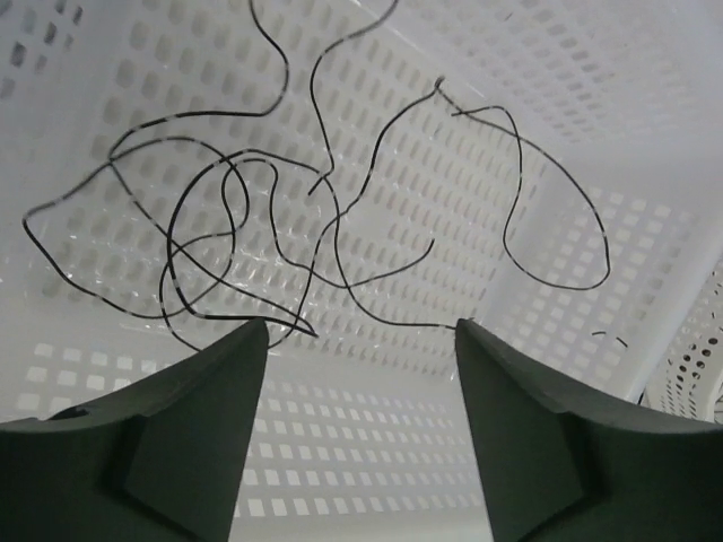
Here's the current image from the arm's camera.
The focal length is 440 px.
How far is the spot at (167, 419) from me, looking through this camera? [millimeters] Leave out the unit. 75
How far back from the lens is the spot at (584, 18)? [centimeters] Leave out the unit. 18.6
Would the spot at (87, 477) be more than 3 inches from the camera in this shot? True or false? false
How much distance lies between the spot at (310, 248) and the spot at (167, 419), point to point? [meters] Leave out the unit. 0.170
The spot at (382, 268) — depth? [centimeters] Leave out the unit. 26.7
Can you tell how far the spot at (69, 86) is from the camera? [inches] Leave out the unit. 6.4
